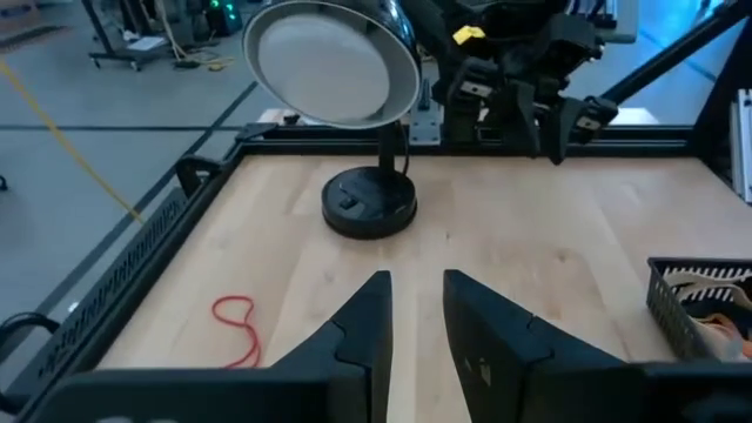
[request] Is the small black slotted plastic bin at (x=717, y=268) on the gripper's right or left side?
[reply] right
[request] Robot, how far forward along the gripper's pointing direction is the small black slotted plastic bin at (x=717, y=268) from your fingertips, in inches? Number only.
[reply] 8.4
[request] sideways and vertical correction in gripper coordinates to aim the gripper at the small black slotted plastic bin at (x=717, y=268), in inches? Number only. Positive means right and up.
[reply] (11.8, -4.2)
